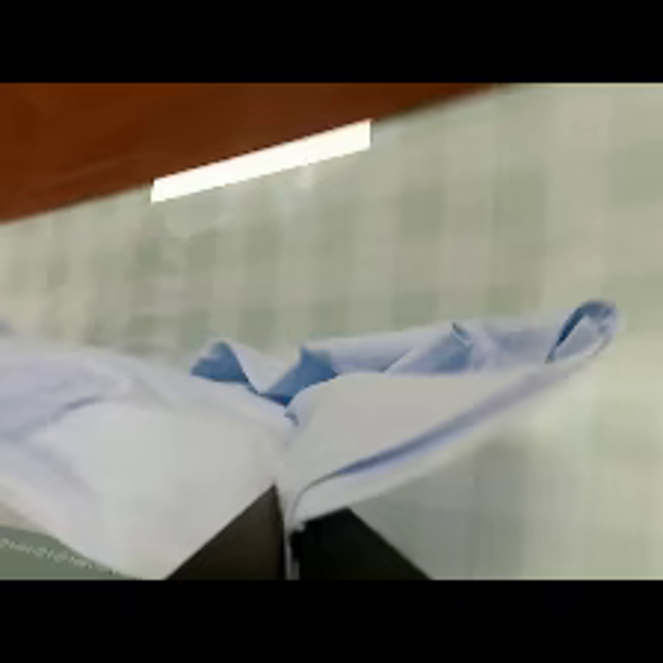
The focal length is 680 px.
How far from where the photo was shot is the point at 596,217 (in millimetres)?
436

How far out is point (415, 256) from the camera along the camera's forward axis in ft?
1.682

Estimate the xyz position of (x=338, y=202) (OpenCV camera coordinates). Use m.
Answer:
(0.042, -0.136, 0.556)

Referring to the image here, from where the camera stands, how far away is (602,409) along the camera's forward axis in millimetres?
438

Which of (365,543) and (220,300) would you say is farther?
(220,300)

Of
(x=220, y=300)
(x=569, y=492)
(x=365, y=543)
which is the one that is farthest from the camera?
(x=220, y=300)

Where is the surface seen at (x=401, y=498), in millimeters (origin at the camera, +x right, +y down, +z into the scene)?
(86, 99, 513)

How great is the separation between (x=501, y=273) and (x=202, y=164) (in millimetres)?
335

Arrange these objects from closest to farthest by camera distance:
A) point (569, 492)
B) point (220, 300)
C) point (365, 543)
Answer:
point (365, 543) < point (569, 492) < point (220, 300)

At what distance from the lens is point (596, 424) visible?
44.0 centimetres

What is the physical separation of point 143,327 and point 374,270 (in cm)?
26.3

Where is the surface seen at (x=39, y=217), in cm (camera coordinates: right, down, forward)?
(-29.8, -18.1, 81.6)

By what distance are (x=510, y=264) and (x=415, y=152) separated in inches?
4.72

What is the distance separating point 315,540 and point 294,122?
0.504 metres

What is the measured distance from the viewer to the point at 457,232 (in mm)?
493

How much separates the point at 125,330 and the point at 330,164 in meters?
0.272

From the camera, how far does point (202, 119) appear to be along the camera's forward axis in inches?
24.16

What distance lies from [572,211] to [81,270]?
1.706 feet

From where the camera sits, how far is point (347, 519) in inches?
6.37

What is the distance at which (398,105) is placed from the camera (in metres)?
0.547

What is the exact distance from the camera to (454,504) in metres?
0.490

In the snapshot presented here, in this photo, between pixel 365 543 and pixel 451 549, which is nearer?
pixel 365 543
